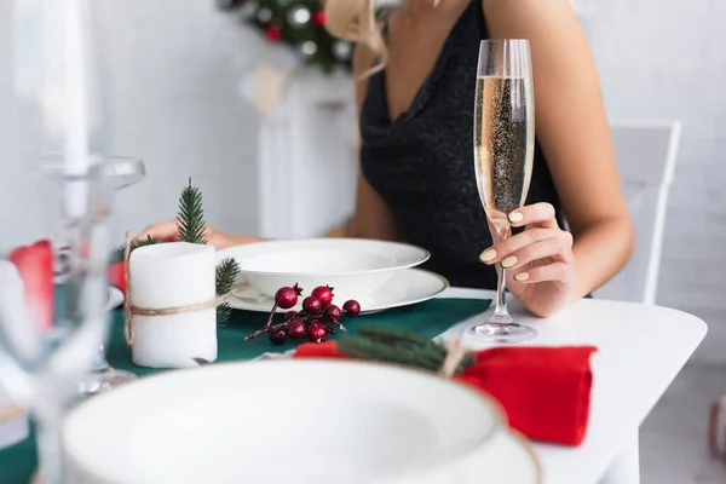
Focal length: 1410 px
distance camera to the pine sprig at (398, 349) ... 93.8 cm
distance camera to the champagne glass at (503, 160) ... 117.3 cm
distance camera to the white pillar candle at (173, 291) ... 106.0 cm
